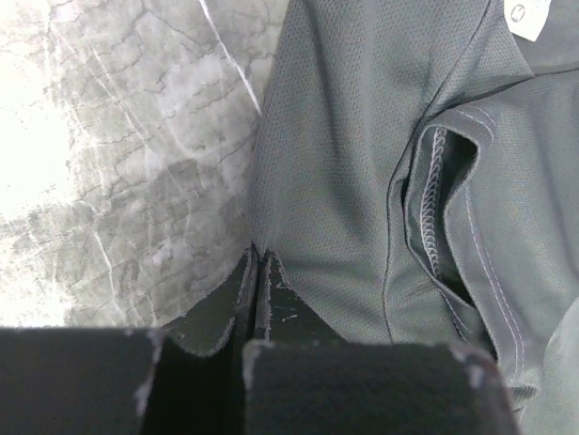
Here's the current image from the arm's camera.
how far away is the spot at pixel 562,305 from the spot at pixel 469,124
Answer in m.
The spot at pixel 562,305 lies at a distance from the spot at pixel 469,124 of about 0.123m.

Please tell me the depth of the spot at pixel 129,121 as seen from the camera. Answer in m.
The camera is separated from the spot at pixel 129,121 by 0.127m.

Need to know how much deeper the spot at pixel 562,305 is than the spot at pixel 98,259. Answer in m.
From the camera, the spot at pixel 562,305 is more distant than the spot at pixel 98,259 by 0.086m.

What is the depth value of the spot at pixel 182,223 in m?
The spot at pixel 182,223 lies at roughly 0.141m from the camera.

